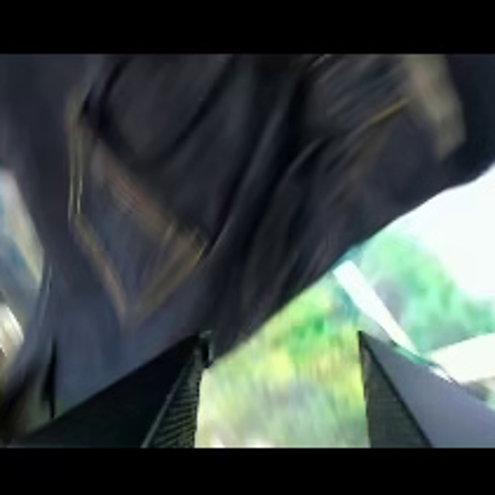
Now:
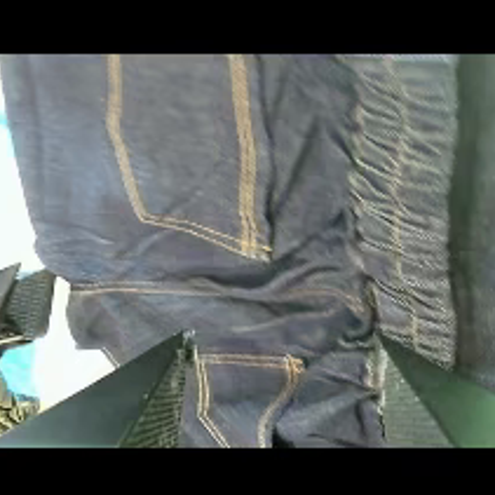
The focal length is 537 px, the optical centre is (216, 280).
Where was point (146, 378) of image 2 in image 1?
on the gripper
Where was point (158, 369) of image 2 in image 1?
on the gripper
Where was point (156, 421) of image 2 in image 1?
on the gripper
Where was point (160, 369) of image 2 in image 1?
on the gripper
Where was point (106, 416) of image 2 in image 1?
on the gripper
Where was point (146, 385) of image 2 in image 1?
on the gripper
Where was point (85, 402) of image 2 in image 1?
on the gripper
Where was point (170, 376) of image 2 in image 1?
on the gripper
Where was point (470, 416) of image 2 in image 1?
on the gripper
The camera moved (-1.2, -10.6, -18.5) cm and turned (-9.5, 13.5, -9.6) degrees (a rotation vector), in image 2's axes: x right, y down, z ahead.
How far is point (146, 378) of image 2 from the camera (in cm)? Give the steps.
Match in image 1: it moves with the camera, so can't triangulate
Depth ≈ 12.9 cm
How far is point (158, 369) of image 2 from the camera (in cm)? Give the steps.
Match in image 1: it moves with the camera, so can't triangulate
Depth ≈ 13.5 cm
